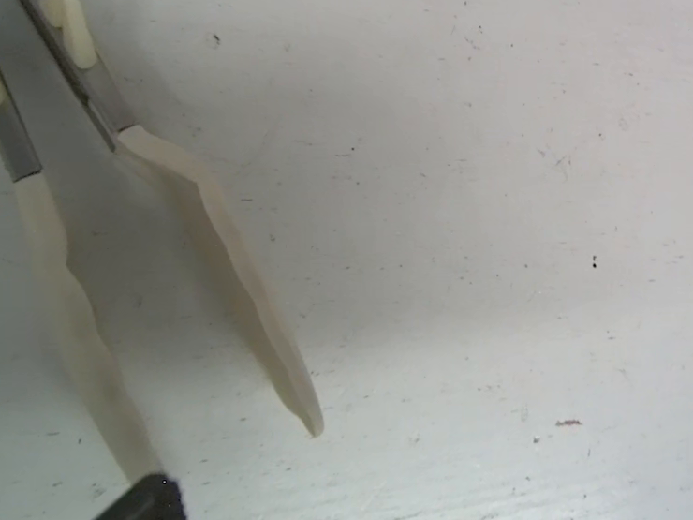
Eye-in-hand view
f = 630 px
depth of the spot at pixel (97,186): 20.2 cm
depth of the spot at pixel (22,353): 20.0 cm
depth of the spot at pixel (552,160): 22.5 cm
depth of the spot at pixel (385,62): 21.6 cm
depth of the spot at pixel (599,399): 22.6 cm
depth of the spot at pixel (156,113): 20.5 cm
